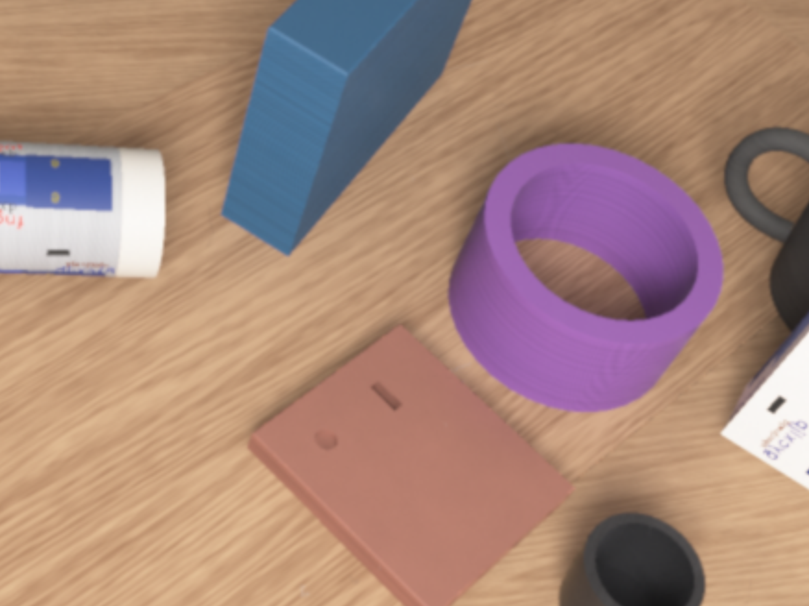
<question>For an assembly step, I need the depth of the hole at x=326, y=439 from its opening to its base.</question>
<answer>About 0.3 cm.</answer>
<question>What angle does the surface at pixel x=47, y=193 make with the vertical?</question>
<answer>About 65 deg.</answer>
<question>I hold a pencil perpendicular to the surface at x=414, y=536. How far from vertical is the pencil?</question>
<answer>About 0 deg.</answer>
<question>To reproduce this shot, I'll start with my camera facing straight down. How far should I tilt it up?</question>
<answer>About 40 deg.</answer>
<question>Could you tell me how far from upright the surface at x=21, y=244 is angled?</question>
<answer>About 17 deg.</answer>
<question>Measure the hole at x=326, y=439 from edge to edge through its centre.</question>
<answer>About 0.8 cm.</answer>
